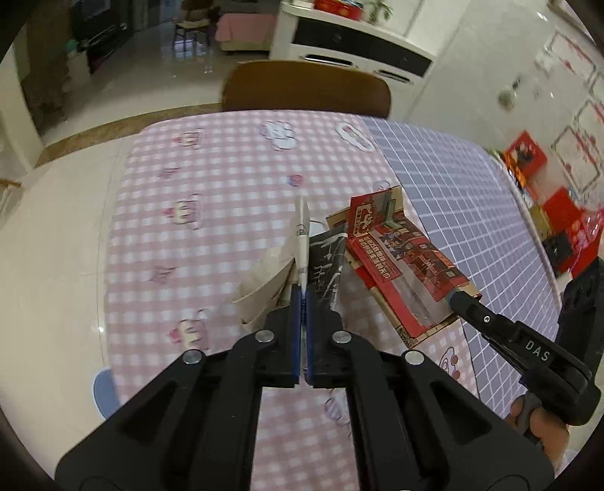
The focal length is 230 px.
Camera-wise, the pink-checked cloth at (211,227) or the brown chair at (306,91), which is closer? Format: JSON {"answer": "pink-checked cloth"}
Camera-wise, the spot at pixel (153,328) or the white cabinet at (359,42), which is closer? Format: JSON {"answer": "spot at pixel (153,328)"}
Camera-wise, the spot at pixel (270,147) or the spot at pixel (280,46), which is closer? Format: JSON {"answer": "spot at pixel (270,147)"}
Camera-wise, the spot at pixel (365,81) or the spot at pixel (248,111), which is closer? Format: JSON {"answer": "spot at pixel (248,111)"}
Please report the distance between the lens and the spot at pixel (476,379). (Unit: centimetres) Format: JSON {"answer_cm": 24.6}
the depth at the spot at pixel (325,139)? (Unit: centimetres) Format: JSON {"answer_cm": 40.6}
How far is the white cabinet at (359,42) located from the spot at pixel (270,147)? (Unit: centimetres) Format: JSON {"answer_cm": 99.4}
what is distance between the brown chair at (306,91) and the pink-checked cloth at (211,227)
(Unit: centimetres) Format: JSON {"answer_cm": 37.6}
